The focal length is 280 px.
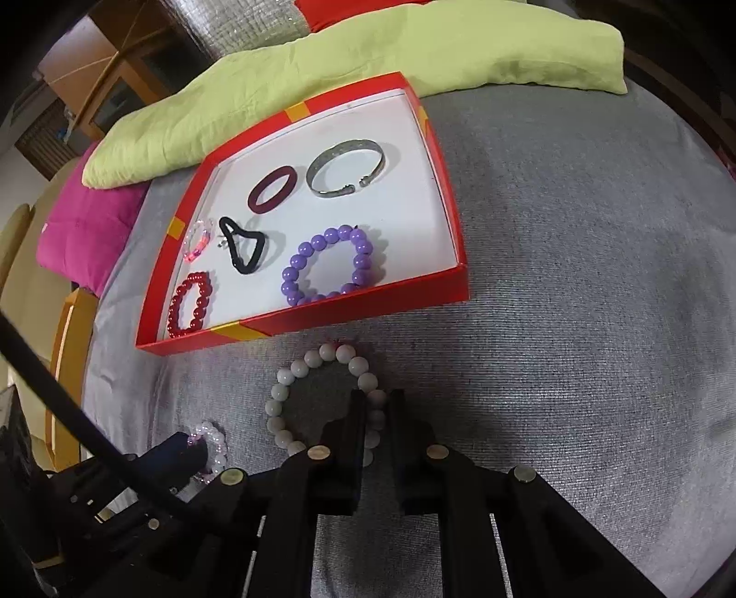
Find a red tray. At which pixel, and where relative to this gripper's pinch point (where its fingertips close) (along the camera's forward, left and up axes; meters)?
(368, 308), offset (0.007, 0.003, 0.044)

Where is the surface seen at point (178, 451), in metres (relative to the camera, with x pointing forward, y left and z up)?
(0.140, 0.128, -0.084)

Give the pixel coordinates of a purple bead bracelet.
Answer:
(329, 264)

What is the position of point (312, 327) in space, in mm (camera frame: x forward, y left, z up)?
(154, 33, -2)

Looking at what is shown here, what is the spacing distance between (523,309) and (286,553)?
0.133m

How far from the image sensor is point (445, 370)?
4.94 inches

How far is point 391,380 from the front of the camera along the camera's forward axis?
132 mm

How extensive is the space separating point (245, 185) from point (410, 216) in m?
0.193

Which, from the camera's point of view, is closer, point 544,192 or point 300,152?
point 544,192

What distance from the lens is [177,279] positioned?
23.0 centimetres

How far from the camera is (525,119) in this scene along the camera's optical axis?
0.173 meters

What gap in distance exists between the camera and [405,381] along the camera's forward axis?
5.10 inches

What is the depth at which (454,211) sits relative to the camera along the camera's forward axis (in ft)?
0.388

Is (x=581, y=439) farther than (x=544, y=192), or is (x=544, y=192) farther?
(x=544, y=192)

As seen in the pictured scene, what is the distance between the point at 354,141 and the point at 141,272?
32.0 cm

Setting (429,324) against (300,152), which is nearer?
(429,324)

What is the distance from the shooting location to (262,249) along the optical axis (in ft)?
0.632

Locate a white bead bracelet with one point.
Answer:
(294, 373)

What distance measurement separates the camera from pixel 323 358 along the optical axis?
0.144 metres

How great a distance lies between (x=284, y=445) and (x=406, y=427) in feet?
0.247
